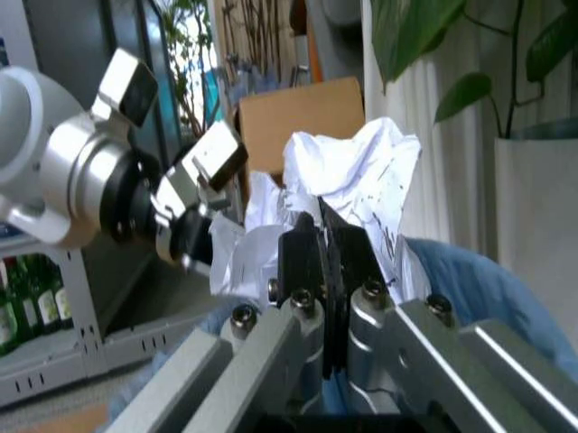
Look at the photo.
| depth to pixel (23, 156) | 24 centimetres. |
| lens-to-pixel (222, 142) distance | 26 centimetres. |
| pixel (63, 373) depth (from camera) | 84 centimetres. |
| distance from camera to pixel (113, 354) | 86 centimetres. |
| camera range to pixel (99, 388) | 86 centimetres. |
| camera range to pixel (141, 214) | 25 centimetres. |
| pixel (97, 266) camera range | 88 centimetres. |
